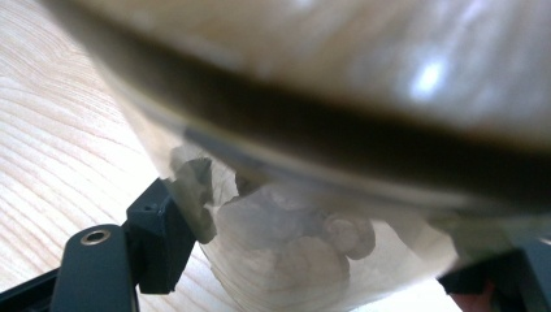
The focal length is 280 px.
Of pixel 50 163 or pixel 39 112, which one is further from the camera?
pixel 39 112

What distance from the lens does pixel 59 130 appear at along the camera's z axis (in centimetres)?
19.4

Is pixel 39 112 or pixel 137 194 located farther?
pixel 39 112

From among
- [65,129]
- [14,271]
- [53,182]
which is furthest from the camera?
[65,129]

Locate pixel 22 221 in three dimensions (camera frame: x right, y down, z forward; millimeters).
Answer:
(-142, 37, 158)

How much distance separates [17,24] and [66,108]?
0.128m

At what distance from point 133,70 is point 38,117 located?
7.4 centimetres

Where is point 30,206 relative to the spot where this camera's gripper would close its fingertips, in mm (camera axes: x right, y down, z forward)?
(-151, 23, 51)

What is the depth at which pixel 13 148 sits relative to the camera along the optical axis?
0.184m

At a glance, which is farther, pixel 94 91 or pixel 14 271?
pixel 94 91

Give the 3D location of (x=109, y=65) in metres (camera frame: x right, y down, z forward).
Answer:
(-0.128, -0.070, 0.218)

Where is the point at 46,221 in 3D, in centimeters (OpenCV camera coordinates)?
(-13.0, 3.7, 15.9)

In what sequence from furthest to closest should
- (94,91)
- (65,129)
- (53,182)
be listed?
(94,91) → (65,129) → (53,182)

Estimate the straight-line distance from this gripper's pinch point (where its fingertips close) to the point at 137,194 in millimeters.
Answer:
111

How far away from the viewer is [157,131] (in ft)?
0.645

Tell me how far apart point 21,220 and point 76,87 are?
0.351 feet

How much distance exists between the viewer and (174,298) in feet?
0.463

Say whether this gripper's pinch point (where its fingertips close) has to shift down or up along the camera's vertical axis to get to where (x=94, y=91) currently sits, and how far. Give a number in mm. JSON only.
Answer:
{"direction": "up", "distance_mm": 56}

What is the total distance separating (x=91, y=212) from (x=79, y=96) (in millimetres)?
100

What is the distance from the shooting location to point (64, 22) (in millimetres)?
250

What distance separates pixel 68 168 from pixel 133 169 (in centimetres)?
4.1

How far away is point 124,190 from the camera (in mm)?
172

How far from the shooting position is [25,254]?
0.488ft

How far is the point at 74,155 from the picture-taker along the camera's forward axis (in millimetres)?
184

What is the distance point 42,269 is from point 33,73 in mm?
163

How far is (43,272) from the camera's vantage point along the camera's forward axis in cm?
14.5
